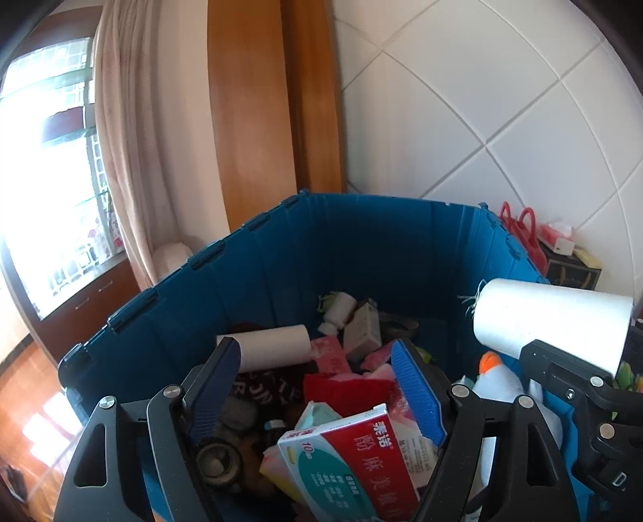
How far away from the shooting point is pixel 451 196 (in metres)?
0.64

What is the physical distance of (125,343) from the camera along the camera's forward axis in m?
0.17

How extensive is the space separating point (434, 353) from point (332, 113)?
2.116 ft

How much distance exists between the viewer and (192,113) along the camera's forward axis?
0.88 m

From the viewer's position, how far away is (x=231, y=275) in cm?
31.2

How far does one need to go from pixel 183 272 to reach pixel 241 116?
61.3 cm

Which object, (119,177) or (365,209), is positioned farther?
(119,177)

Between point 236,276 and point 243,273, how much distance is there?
0.57 inches

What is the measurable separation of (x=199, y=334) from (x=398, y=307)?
457mm

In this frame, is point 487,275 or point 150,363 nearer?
point 150,363

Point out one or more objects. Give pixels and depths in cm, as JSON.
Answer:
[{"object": "cardboard tube", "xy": [277, 347], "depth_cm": 24.4}, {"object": "blue plastic crate", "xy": [362, 241], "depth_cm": 53.7}, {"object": "white bottle", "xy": [338, 311], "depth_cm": 53.2}, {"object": "curtain", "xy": [137, 141], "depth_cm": 85.6}]

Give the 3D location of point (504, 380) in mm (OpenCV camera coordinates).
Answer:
(151, 85, 143)

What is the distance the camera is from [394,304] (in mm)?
573

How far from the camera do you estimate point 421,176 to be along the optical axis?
65.3 cm

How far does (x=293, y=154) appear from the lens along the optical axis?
626 mm

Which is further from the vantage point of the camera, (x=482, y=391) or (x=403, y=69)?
(x=403, y=69)

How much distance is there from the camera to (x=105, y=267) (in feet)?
3.19

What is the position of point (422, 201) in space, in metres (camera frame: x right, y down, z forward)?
(0.214, -0.148, 0.456)
